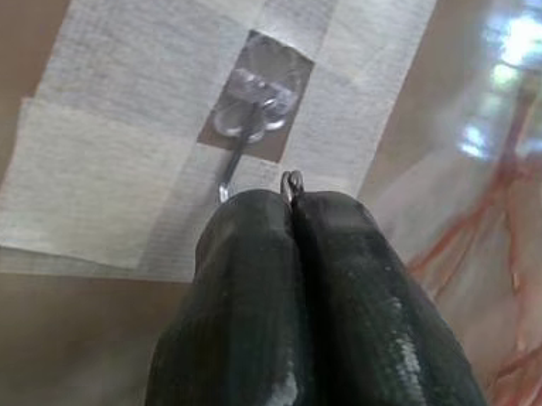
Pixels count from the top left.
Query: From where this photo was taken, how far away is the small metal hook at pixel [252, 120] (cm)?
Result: 11.5
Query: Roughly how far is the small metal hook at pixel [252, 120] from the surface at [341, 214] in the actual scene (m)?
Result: 0.035
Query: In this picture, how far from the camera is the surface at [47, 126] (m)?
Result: 0.088
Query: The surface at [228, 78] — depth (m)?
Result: 0.106
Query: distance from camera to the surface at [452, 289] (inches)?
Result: 8.6
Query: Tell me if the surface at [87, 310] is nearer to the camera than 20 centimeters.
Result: yes
